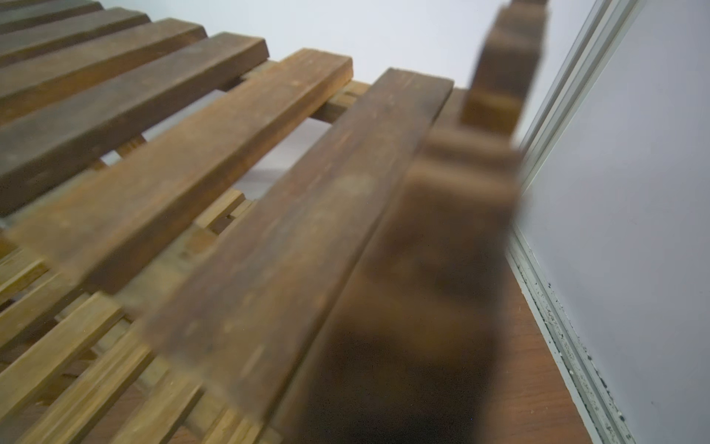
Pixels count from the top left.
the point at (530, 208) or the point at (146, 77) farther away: The point at (530, 208)
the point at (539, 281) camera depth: 364 mm
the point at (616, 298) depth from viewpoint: 280 mm
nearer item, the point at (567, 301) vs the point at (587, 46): The point at (587, 46)
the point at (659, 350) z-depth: 242 mm
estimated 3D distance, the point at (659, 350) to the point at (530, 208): 214 mm
